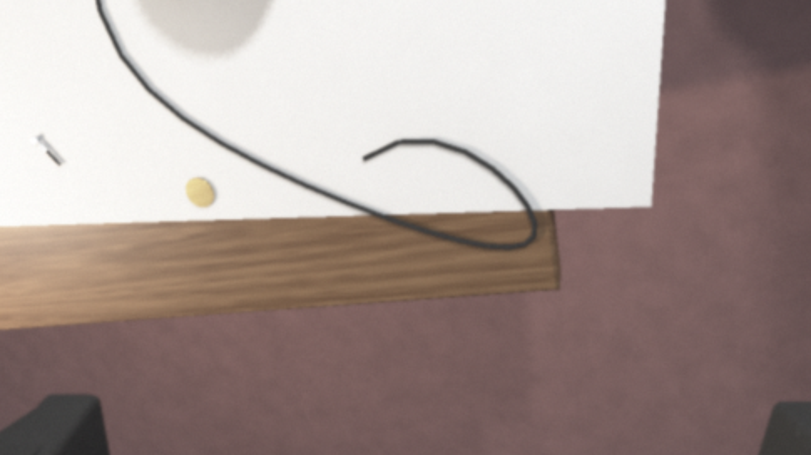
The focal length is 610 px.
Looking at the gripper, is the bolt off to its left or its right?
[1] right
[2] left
2
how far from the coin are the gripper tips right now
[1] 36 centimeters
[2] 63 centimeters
1
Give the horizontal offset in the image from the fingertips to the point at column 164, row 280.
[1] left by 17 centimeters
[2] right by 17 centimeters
1
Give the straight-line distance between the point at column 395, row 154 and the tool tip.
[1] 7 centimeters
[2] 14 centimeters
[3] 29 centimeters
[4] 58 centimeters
3
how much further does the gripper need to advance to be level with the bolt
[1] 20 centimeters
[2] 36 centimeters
2
